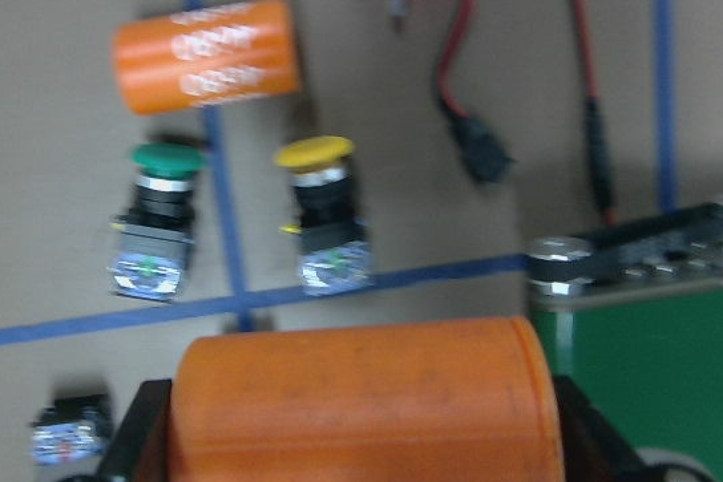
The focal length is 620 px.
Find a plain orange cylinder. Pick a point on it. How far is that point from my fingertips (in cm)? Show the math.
Where the fingertips would meet: at (350, 394), depth ≈ 16.0 cm
Plain orange cylinder: at (439, 404), depth ≈ 12.3 cm
Forward = object depth - fingertip depth = 12.3 - 16.0 = -3.7 cm
Right of the fingertips ≈ 1.5 cm
Down from the fingertips ≈ -1.1 cm
Straight-line distance = sqrt(forward^2 + right^2 + down^2) = sqrt((-3.7)^2 + 1.5^2 + (-1.1)^2) = 4.1 cm
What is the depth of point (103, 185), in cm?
33.8
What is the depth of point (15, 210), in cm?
34.1
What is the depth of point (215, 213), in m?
0.341
